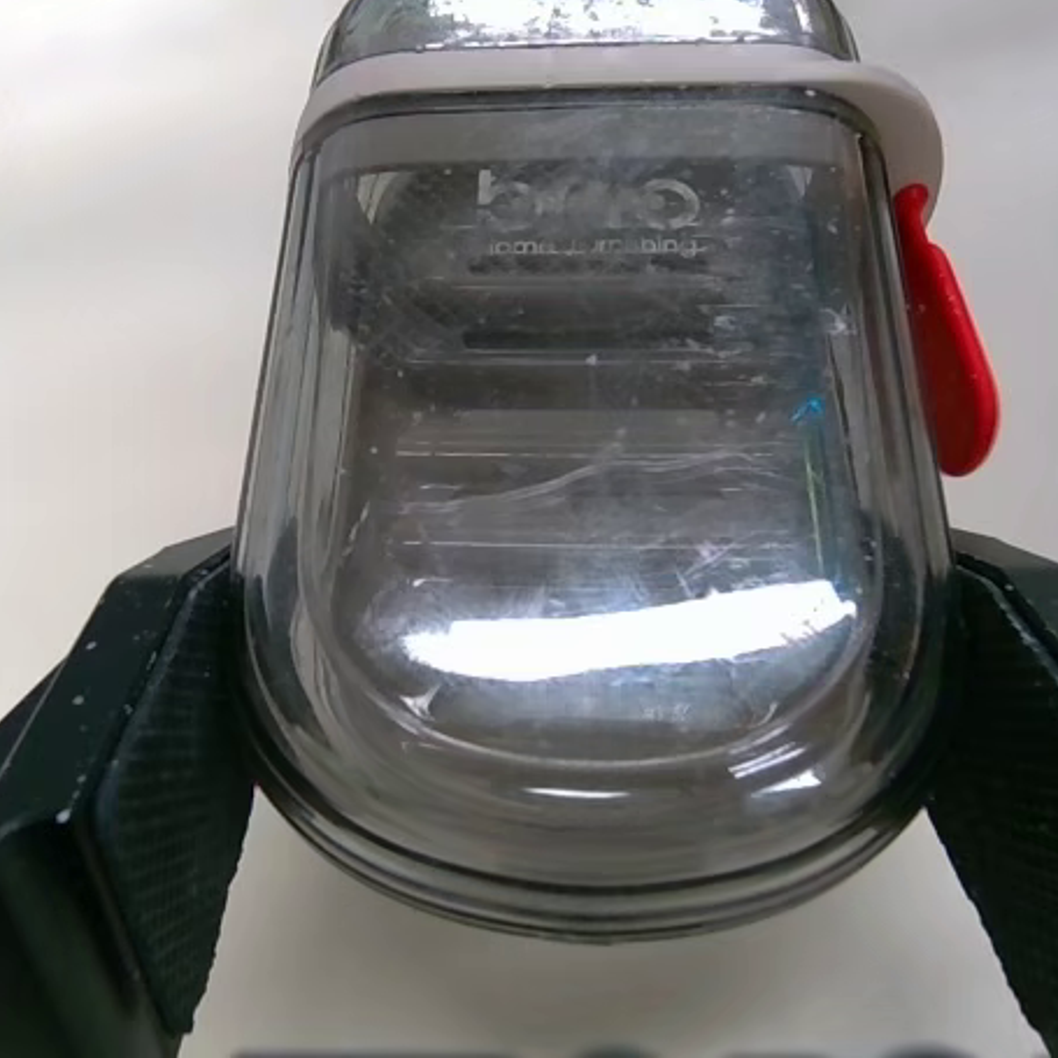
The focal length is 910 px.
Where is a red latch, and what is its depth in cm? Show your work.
Location: (963, 408)
Edges: (919, 187), (975, 467)
Size in the image = √((975 − 919)² + (467 − 187)²) = 286 px
Physical size ≈ 3.2 cm
Distance from the camera = focal length × physical size ÷ size in the image = 910 × 3.2 ÷ 286 = 10.2 cm
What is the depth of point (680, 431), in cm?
8.4
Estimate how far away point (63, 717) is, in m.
0.061
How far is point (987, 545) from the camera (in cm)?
8.4
